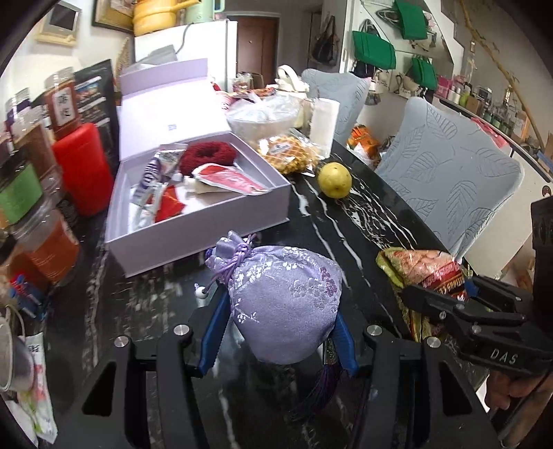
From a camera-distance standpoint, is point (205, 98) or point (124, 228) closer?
point (124, 228)

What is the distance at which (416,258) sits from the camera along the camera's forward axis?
0.449 feet

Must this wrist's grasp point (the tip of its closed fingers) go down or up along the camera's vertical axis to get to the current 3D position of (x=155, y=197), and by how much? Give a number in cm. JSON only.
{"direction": "up", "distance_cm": 8.3}

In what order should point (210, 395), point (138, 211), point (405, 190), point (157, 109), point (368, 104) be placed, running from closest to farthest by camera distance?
point (210, 395)
point (138, 211)
point (157, 109)
point (405, 190)
point (368, 104)

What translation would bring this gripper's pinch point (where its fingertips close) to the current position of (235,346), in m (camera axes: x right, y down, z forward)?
(-0.035, 0.066, 0.038)

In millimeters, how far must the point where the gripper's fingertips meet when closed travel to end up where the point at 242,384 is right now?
96

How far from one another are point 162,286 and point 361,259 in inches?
9.21

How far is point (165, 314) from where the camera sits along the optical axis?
18.2cm

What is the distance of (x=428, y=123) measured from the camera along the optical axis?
0.454 meters

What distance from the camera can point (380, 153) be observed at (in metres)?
1.720

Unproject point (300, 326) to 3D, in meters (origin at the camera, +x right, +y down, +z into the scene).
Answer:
(0.011, 0.040, 0.085)

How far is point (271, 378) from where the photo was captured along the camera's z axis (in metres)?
0.149

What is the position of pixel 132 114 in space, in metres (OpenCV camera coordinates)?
(-0.301, -0.253, 0.322)

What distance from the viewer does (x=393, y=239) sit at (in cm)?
27.3

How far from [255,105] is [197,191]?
0.729 ft

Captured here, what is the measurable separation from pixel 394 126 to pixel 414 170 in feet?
5.873

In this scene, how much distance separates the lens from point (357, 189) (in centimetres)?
35.7

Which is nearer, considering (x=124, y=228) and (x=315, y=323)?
(x=315, y=323)

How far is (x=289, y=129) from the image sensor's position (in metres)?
0.385

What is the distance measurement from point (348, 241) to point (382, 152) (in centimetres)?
188.0

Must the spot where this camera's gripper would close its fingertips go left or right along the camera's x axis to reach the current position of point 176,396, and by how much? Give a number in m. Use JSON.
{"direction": "left", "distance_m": 0.029}

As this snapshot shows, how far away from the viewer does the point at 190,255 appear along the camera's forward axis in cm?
23.6

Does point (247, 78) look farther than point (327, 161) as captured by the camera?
Yes

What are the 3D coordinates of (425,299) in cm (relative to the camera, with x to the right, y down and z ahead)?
(10.1, 4.4, 11.1)

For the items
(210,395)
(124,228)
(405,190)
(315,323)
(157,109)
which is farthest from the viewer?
(405,190)

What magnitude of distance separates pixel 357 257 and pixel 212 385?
21.2 cm

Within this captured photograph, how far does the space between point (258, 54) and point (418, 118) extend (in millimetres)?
3649
